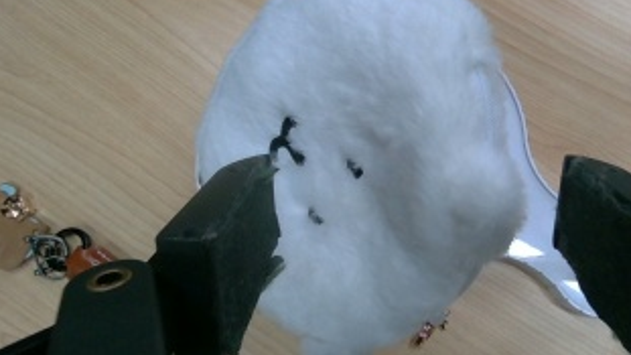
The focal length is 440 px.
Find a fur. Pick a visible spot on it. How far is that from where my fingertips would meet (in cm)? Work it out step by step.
Where the fingertips would meet: at (415, 185), depth: about 11.2 cm
Fur: at (364, 57), depth: about 13.3 cm
Forward = object depth - fingertip depth = 13.3 - 11.2 = 2.1 cm
Right of the fingertips: about -1.4 cm
Down from the fingertips: about -3.7 cm
Total distance = sqrt(forward^2 + right^2 + down^2) = sqrt(2.1^2 + (-1.4)^2 + (-3.7)^2) = 4.5 cm
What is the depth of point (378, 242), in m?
0.145
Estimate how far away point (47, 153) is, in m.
0.295
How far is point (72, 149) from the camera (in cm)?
29.5
